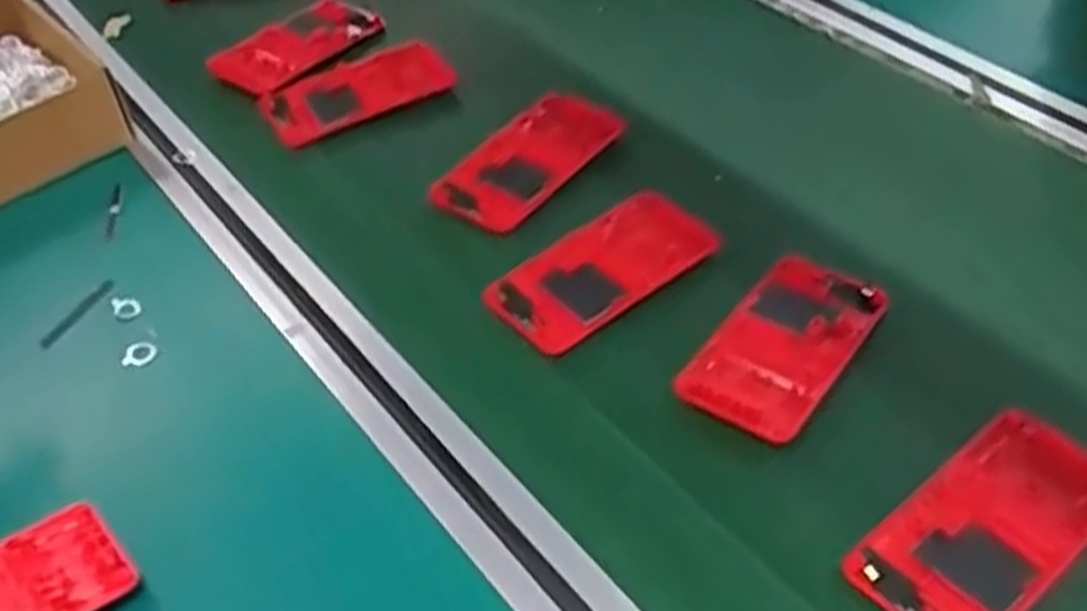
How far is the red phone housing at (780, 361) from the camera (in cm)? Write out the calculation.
Edge pixels: (837, 271), (725, 423)
True size ~ 9.3 cm
Size in the image = sqrt((837 - 725)**2 + (423 - 271)**2) = 189 px
Focal length ~ 1080 px
Depth = focal length * true size / size in the image = 1080 * 9.3 / 189 = 53.1 cm
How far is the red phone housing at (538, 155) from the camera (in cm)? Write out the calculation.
Edge pixels: (461, 218), (600, 105)
True size ~ 10.9 cm
Size in the image = sqrt((600 - 461)**2 + (218 - 105)**2) = 179 px
Depth = focal length * true size / size in the image = 1080 * 10.9 / 179 = 65.8 cm
